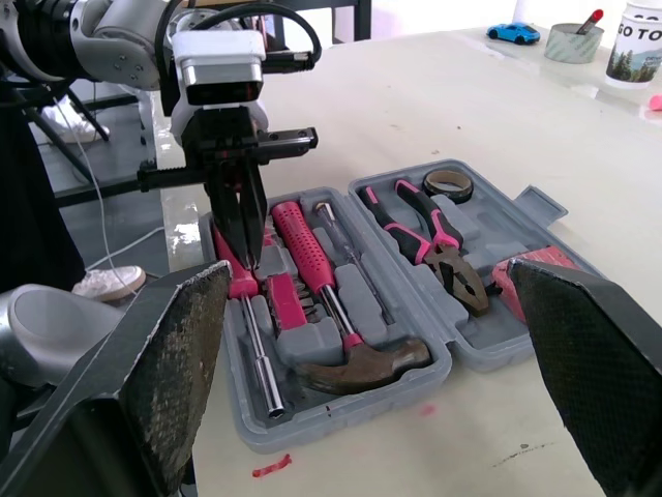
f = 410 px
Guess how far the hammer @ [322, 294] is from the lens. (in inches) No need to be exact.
11 inches
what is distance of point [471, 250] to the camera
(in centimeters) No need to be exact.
30 centimeters
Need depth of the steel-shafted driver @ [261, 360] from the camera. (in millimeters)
232 millimeters
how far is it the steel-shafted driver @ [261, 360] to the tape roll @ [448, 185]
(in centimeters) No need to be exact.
23 centimeters
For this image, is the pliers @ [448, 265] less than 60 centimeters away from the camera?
yes
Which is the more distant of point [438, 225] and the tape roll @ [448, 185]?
the tape roll @ [448, 185]
